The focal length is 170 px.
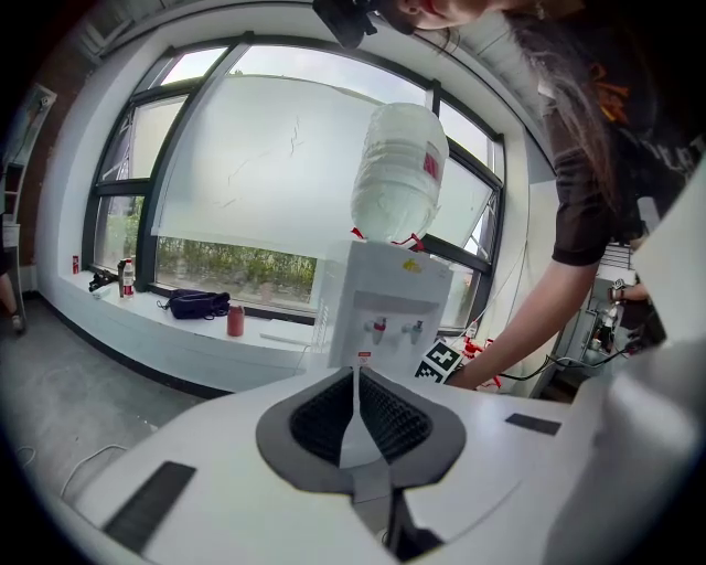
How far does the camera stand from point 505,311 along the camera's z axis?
1106 millimetres

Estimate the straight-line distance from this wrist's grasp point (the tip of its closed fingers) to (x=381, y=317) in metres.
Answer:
0.272

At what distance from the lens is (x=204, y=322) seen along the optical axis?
64.6cm

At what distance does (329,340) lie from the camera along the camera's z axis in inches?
14.78

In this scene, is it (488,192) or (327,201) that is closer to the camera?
(327,201)

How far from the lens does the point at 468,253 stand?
121.1cm

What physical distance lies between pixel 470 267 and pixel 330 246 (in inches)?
51.22

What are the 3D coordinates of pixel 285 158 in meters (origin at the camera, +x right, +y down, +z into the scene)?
(-0.419, -0.760, 0.823)

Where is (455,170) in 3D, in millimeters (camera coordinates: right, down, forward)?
(817, -932, 1089)

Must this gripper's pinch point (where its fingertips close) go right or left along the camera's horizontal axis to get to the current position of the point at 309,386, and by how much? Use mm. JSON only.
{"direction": "left", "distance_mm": 32}

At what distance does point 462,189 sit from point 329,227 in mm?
1160

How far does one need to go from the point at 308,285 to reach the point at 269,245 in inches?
13.19

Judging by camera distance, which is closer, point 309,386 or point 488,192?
point 309,386

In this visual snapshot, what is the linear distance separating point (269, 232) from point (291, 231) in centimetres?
13.0

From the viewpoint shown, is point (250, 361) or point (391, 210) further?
point (250, 361)

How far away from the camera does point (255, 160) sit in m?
0.782

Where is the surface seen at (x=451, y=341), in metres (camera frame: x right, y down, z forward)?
(0.775, 0.458, 1.193)

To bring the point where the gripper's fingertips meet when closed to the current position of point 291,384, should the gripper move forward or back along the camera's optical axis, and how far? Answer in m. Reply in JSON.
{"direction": "back", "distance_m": 0.030}

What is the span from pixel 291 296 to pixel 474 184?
69.10 inches

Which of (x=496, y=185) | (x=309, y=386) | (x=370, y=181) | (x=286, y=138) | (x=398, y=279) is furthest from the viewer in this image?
(x=496, y=185)

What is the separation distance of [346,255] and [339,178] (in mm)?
832

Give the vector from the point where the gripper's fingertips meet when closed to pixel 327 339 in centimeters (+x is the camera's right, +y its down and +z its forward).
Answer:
(-7.6, 8.1, 28.5)

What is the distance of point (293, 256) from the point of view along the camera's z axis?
0.970 m

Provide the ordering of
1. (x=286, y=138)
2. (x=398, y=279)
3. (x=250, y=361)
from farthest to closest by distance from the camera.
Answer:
(x=286, y=138)
(x=250, y=361)
(x=398, y=279)

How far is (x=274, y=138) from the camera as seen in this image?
2.556ft

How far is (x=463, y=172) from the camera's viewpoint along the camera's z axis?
1.112 m

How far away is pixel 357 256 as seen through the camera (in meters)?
0.326
